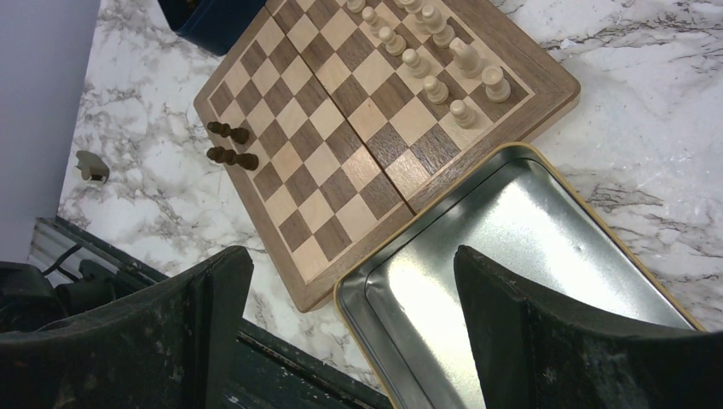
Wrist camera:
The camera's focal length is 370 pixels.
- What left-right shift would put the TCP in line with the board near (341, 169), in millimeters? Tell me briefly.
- Estimate: 14mm left.
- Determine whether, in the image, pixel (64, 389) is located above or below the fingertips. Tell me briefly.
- Pixel (64, 389) appears below the fingertips in the image.
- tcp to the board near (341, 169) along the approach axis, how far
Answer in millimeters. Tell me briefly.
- About 154mm, forward only.
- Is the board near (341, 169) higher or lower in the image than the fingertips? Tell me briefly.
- In the image, the board near (341, 169) appears higher than the fingertips.
